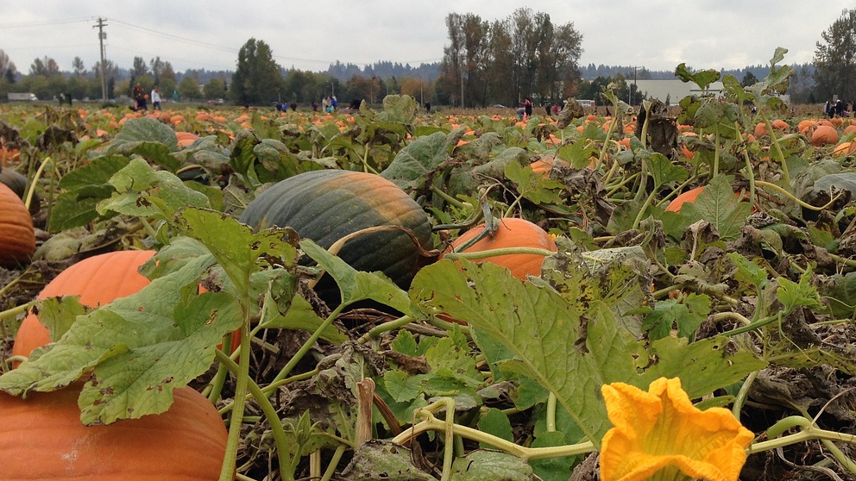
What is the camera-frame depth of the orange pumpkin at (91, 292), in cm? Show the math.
Edge pixels: (17, 332), (155, 251)
Real size across the line of sight ≈ 44.4 cm
Size in the image = √((155 - 17)² + (332 - 251)²) = 160 px
Focal length ≈ 790 px
Distance from the camera = focal length · real size / size in the image = 790 · 44.4 / 160 = 219.2 cm
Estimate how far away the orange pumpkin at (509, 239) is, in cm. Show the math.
Edge pixels: (457, 237), (540, 273)
Real size across the line of sight ≈ 32.2 cm
Size in the image = √((540 - 457)² + (273 - 237)²) = 90 px
Distance from the camera = focal length · real size / size in the image = 790 · 32.2 / 90 = 282.6 cm
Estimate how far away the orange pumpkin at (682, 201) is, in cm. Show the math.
Edge pixels: (666, 211), (704, 186)
Real size across the line of sight ≈ 20.4 cm
Size in the image = √((704 - 666)² + (211 - 186)²) = 45 px
Distance from the camera = focal length · real size / size in the image = 790 · 20.4 / 45 = 358.1 cm
